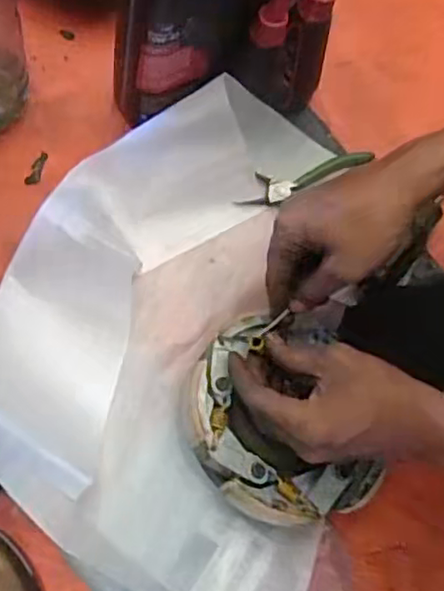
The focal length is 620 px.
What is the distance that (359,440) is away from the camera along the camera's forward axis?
41.3 centimetres

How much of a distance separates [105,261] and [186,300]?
73 mm

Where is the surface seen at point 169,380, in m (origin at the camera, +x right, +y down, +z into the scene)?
(-0.042, 0.063, 0.476)

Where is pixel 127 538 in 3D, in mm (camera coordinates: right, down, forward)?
(-66, 162, 426)

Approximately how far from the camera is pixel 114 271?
1.603 feet

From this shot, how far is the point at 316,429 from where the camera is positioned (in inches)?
15.98

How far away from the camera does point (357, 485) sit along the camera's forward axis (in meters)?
0.450

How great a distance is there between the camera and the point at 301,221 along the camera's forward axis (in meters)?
0.420

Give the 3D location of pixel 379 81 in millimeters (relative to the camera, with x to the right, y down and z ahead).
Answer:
(151, -215, 631)

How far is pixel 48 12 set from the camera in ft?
1.833

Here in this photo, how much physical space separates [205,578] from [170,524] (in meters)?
0.039

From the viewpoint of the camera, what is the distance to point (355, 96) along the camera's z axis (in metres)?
0.634

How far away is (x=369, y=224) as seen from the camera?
0.403 m

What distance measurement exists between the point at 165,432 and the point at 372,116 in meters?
0.382

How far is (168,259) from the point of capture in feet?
1.711
